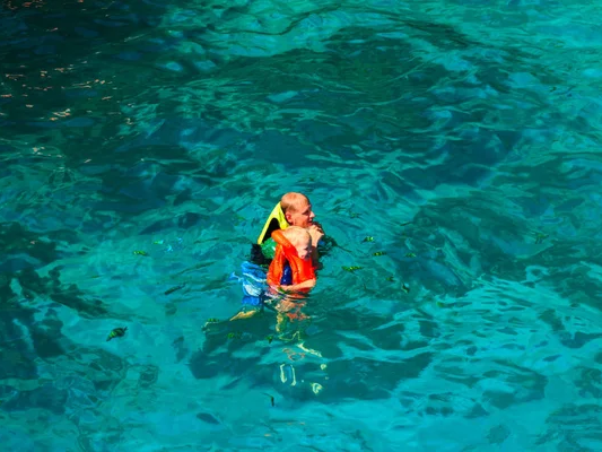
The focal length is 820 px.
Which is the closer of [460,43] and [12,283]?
[12,283]

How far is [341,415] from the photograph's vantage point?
5870 mm

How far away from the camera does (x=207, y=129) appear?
369 inches

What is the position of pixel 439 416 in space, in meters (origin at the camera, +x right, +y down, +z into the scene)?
(0.99, 1.35, 5.86)

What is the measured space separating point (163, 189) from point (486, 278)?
11.1 ft

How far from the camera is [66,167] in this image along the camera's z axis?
28.4ft

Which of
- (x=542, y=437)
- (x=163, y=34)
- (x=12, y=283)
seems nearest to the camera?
(x=542, y=437)

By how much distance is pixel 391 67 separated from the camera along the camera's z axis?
10.7 m

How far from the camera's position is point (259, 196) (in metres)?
8.31

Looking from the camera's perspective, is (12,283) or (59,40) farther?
(59,40)

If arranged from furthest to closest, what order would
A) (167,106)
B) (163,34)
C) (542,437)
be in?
(163,34), (167,106), (542,437)

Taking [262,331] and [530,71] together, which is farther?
[530,71]

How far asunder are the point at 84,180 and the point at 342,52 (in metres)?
4.24

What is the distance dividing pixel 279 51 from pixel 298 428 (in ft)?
22.0

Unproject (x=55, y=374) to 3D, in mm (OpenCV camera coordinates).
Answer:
(-1841, 1115, 6200)

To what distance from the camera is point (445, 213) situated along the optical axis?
807 cm

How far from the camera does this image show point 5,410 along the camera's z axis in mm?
5897

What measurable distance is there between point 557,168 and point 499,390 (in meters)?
3.48

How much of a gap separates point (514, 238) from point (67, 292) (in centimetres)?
407

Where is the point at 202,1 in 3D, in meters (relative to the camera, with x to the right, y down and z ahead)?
(-1.53, -3.50, 12.86)

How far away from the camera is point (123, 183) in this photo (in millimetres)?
8485

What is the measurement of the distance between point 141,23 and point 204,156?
3.89 metres

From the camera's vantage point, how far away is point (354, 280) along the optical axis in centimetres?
707
